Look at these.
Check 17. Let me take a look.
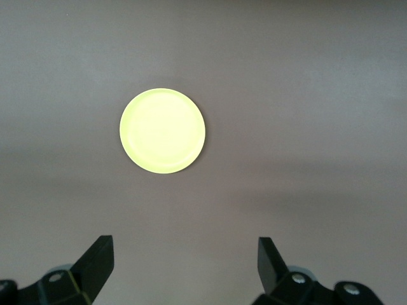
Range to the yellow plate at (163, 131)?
Roughly 543 mm
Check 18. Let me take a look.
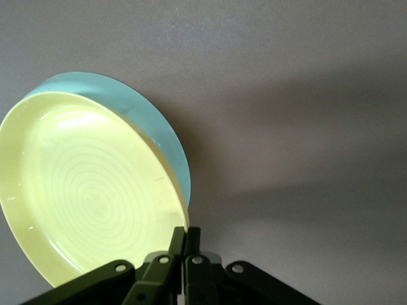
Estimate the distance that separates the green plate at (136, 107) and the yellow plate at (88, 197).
Roughly 78 mm
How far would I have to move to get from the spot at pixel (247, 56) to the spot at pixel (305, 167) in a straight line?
Roughly 88 mm
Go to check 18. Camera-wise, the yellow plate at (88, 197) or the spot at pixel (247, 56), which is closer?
The spot at pixel (247, 56)
